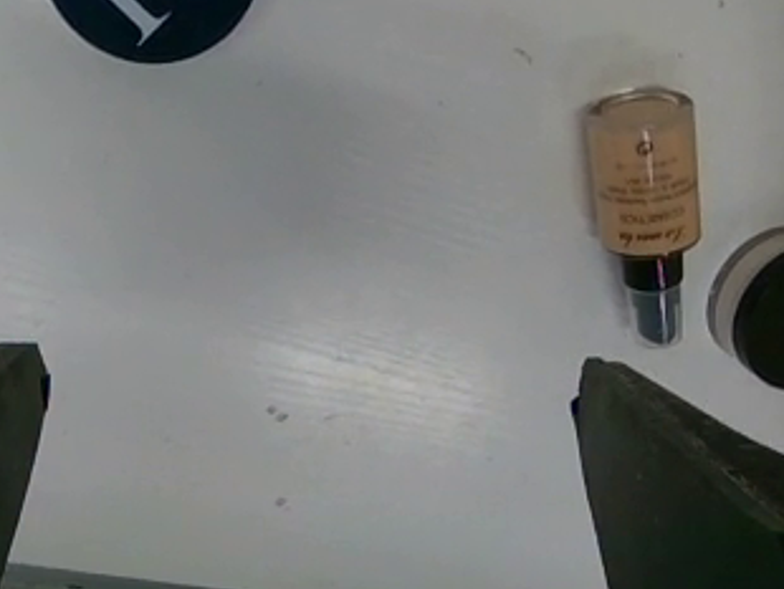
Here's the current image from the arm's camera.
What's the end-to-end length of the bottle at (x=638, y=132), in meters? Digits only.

0.10

